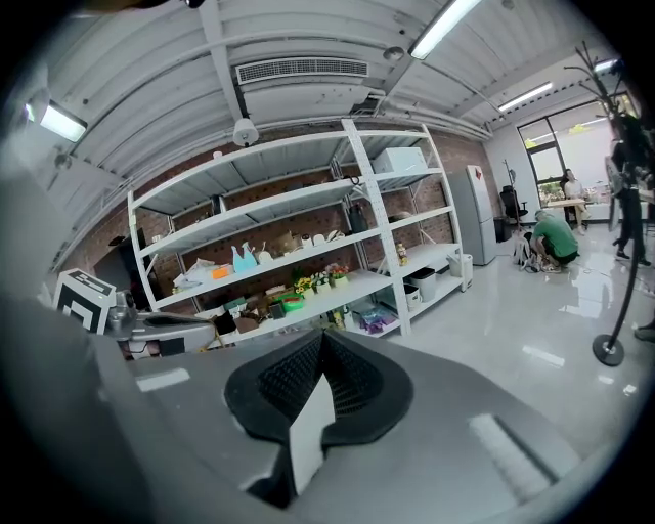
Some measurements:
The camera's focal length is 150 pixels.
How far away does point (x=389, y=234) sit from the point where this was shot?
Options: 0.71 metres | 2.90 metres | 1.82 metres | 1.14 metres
1.14 metres

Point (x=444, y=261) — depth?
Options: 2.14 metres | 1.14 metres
2.14 metres

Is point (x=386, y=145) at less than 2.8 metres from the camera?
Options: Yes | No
Yes

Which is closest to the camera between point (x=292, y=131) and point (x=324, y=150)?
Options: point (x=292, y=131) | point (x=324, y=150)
point (x=324, y=150)

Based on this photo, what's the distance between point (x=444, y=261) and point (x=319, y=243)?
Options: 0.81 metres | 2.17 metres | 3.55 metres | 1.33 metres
2.17 metres

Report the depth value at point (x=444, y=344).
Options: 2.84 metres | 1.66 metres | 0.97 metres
0.97 metres

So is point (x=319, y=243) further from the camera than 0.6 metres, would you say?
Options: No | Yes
Yes

